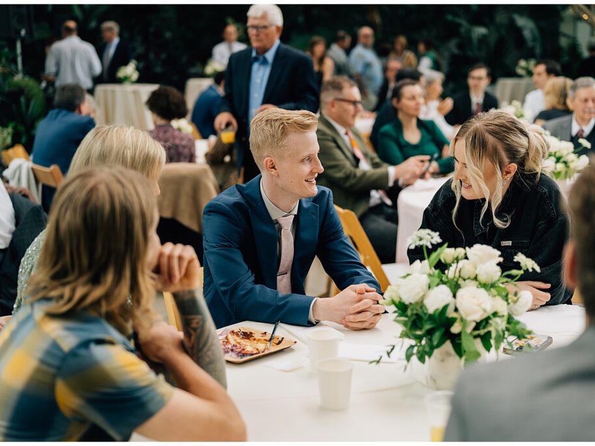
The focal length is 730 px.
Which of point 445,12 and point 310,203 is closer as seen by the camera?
point 310,203

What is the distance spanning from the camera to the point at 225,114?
479 cm

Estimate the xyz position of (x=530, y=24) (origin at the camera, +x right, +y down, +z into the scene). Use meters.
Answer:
(4.49, -3.83, 14.04)

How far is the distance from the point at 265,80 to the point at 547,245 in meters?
2.76

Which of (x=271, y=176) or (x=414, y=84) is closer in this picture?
(x=271, y=176)

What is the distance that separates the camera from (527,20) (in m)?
14.1

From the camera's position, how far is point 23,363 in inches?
47.5

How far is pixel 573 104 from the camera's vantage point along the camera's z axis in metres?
5.07

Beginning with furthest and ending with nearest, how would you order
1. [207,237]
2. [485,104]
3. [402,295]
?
1. [485,104]
2. [207,237]
3. [402,295]

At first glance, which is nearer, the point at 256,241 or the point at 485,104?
the point at 256,241

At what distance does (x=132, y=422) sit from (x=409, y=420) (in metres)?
0.58

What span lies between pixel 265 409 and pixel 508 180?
1.31 metres

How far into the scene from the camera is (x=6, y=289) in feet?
10.1

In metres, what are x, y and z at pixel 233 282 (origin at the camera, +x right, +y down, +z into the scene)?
(-0.19, 0.18, 2.22)

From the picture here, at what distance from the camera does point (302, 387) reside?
1672mm

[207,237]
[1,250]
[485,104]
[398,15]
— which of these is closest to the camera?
[207,237]

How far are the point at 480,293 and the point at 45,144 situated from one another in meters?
4.22

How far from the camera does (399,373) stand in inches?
68.4

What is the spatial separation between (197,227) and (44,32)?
9.27 metres

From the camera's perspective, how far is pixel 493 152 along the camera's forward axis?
2.41 meters

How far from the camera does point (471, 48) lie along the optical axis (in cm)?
1417

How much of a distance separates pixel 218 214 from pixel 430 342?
0.97 metres

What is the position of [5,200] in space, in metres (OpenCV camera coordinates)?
(-1.23, -0.10, 3.11)
